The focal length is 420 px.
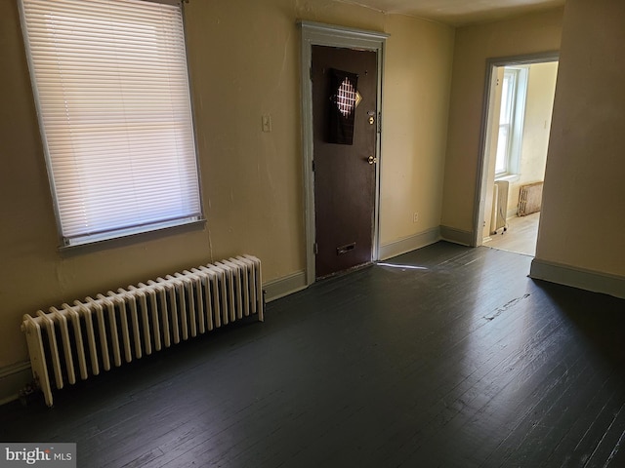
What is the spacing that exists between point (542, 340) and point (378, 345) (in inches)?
43.4

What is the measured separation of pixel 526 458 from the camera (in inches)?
72.9

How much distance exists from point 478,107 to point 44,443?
15.0 feet

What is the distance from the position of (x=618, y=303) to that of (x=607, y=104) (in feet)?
5.13

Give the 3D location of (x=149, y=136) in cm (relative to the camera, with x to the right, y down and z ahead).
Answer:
(-101, -60, 259)

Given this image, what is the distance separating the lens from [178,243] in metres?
2.85

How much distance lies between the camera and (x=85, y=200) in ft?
7.86

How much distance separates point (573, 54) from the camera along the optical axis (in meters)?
3.30

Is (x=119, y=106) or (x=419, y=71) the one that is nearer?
(x=119, y=106)

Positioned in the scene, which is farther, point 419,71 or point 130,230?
point 419,71

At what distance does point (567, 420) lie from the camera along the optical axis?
2.07m

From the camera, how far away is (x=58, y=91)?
2.21 meters

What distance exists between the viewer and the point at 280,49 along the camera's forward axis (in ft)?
10.3

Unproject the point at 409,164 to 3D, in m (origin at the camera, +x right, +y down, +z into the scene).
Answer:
(1.04, -0.75, 4.48)

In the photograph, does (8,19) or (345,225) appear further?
(345,225)

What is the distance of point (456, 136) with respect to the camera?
4.72 meters

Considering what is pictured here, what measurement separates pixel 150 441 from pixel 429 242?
3770 millimetres

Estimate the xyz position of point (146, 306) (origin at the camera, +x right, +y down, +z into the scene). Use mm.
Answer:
(-1004, 441, 2539)

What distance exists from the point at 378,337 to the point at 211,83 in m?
2.06

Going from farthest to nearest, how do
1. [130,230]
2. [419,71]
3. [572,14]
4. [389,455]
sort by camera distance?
[419,71]
[572,14]
[130,230]
[389,455]

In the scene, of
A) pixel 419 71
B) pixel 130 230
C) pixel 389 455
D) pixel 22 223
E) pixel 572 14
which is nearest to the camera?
pixel 389 455

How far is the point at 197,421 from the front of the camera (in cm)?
212

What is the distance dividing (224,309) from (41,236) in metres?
1.18
